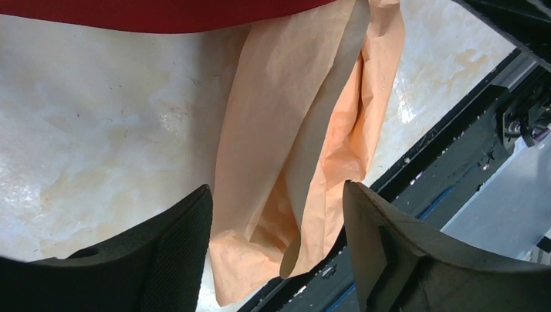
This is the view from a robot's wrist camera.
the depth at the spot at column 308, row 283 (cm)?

31.3

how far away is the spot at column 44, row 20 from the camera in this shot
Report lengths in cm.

13.1

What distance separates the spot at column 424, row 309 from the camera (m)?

0.067

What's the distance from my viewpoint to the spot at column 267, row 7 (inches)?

5.4

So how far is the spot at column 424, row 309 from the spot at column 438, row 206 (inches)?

13.6

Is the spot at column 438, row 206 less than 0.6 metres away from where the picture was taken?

yes

